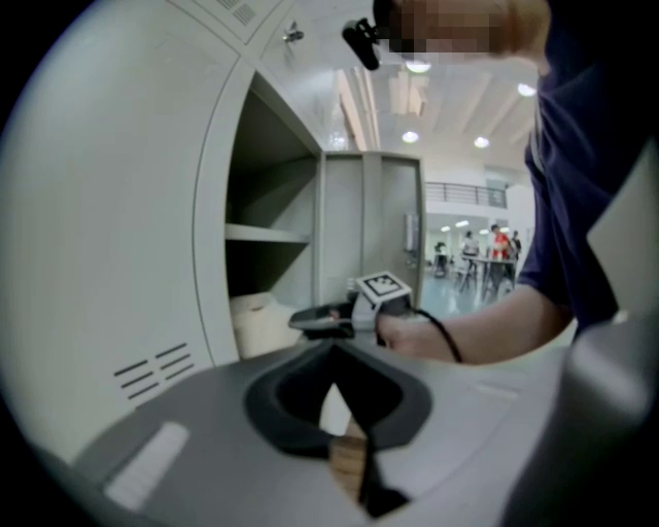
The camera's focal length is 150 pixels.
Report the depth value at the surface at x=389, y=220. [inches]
13.8 inches
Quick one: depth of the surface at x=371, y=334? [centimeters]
17.6 centimeters
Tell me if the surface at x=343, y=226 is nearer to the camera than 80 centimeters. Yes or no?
Yes
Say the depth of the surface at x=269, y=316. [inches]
10.3 inches
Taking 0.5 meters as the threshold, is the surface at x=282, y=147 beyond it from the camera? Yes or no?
No
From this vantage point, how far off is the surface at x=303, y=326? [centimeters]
22.1 centimeters
